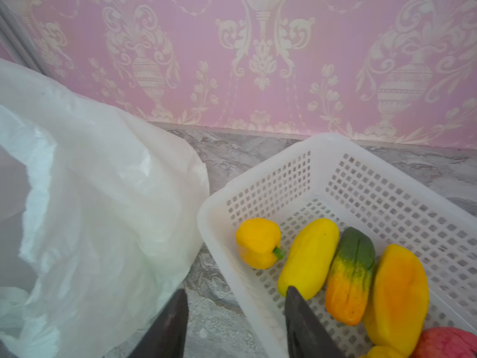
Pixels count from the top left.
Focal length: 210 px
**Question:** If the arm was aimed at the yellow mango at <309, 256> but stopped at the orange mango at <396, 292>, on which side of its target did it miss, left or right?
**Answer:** Right

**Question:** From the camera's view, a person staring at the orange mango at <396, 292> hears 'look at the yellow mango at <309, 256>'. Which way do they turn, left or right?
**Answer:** Left

